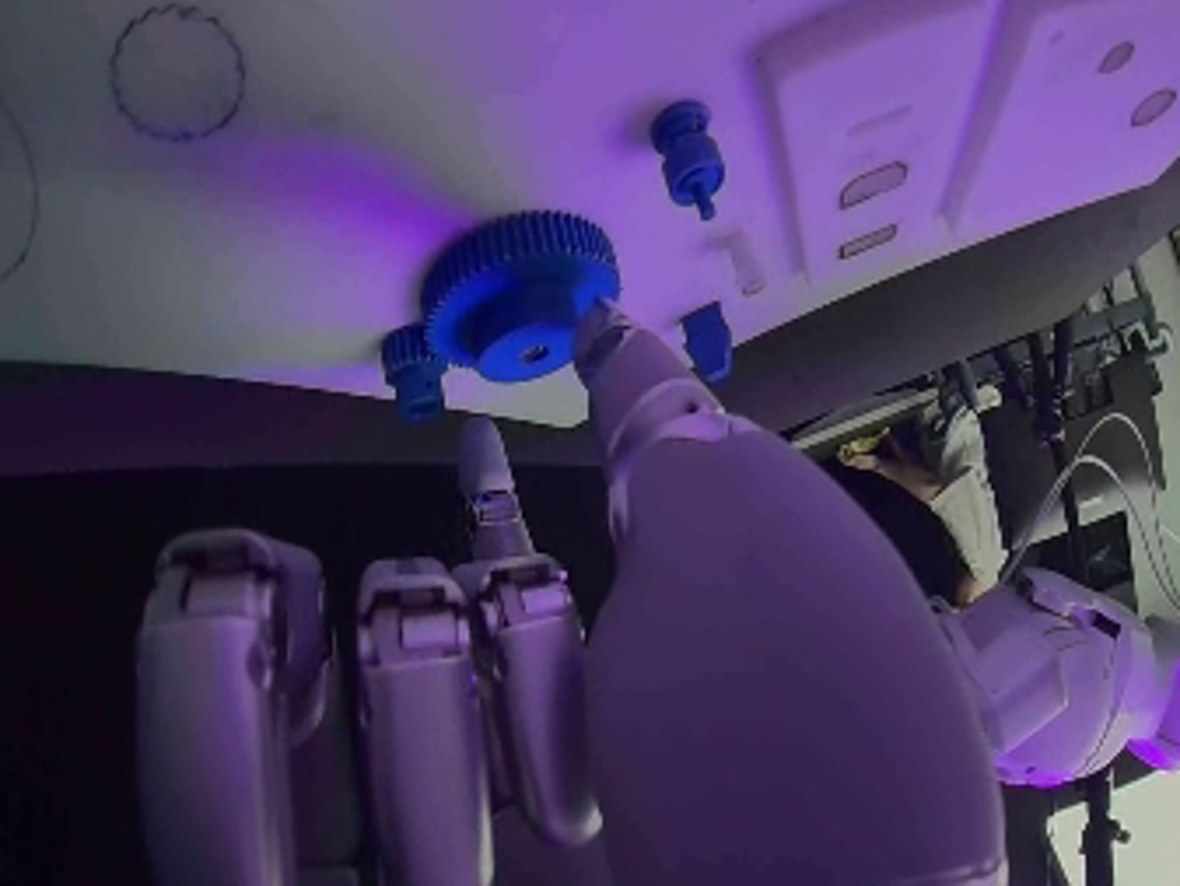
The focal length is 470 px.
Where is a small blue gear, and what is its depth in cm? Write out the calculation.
Location: (509, 295)
Endpoints: (519, 215), (519, 379)
Size in pixels = 379 - 215 = 164 px
Actual size: about 4.4 cm
Distance from the camera = focal length * actual size / size in pixels = 470 * 4.4 / 164 = 12.6 cm
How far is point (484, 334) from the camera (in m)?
0.125
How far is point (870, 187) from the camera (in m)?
0.121
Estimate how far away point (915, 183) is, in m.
0.123
